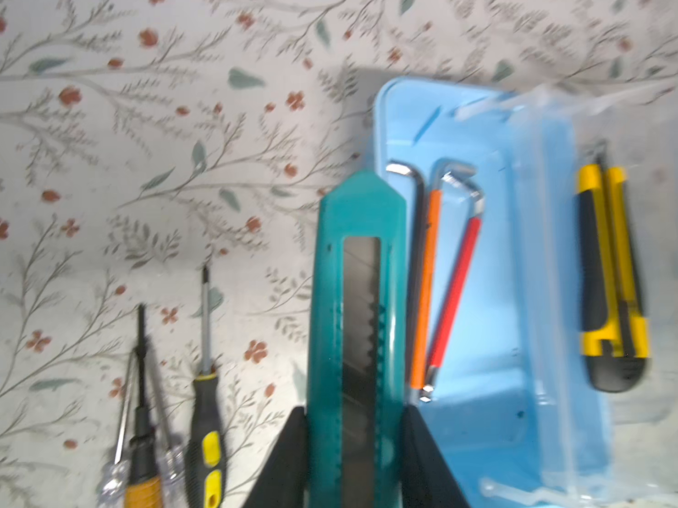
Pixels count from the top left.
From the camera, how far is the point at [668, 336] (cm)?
I'd estimate 29.9 centimeters.
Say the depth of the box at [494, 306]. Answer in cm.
Maybe 27.2 centimeters.
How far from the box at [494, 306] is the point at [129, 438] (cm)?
Looks like 30.0 centimeters.
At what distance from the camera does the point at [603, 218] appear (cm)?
19.7 centimeters from the camera.
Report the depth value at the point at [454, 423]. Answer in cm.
25.5 centimeters or so.
